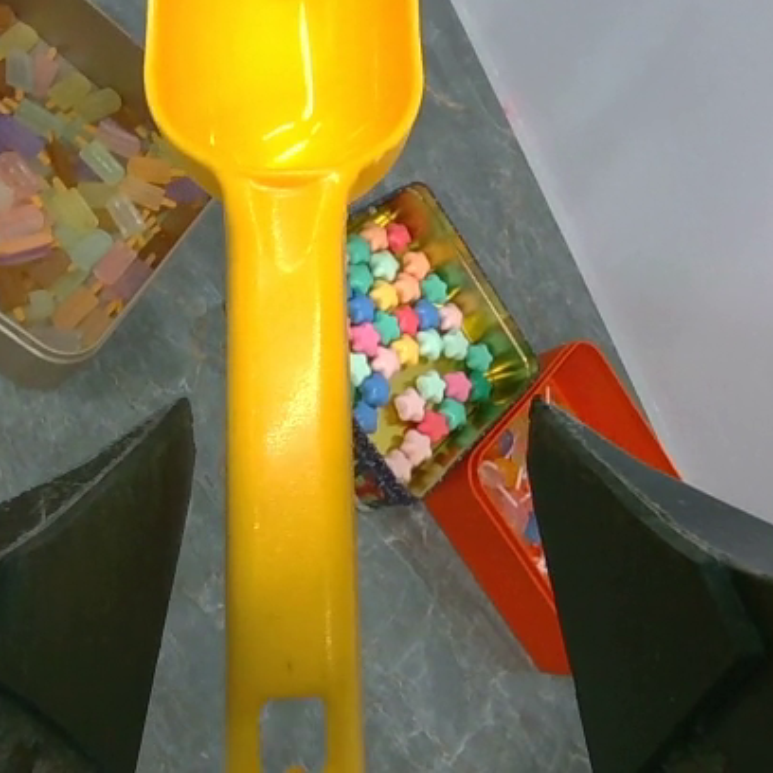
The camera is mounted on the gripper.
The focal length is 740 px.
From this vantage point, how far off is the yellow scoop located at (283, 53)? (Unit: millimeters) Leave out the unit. 174
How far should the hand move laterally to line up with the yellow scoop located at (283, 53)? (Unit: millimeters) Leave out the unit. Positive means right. -18
